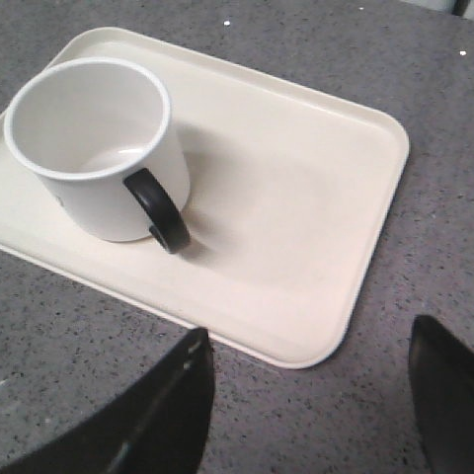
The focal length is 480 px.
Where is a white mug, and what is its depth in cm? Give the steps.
Location: (89, 125)
Edges: (72, 60), (118, 241)
Size in the image = sqrt((118 - 72)^2 + (241 - 60)^2) = 187 px
Actual size: about 11.7 cm
Depth = focal length * actual size / size in the image = 480 * 11.7 / 187 = 30.0 cm
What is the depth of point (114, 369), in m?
0.30
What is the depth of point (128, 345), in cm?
31.2
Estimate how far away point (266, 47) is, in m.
0.45
